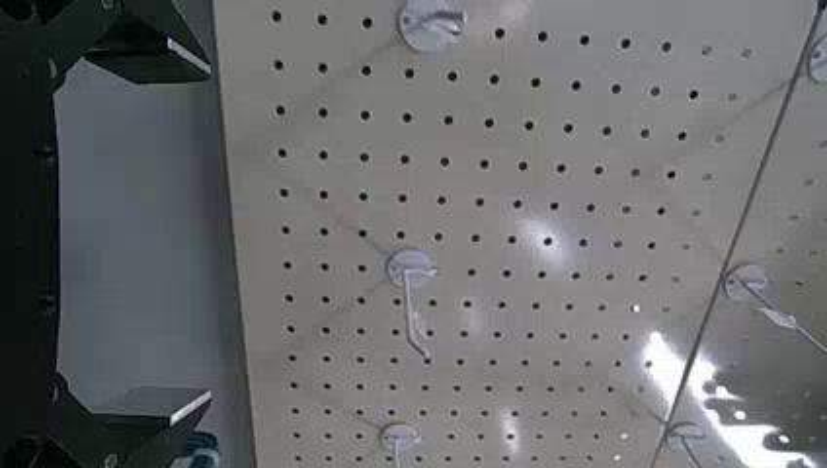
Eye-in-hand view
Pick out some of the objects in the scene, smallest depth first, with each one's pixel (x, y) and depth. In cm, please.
1. white pegboard: [504, 244]; 33.1 cm
2. white pegboard hook: [410, 270]; 33.2 cm
3. white pegboard hook: [744, 283]; 35.2 cm
4. white pegboard hook: [396, 437]; 39.5 cm
5. white pegboard hook: [683, 435]; 41.6 cm

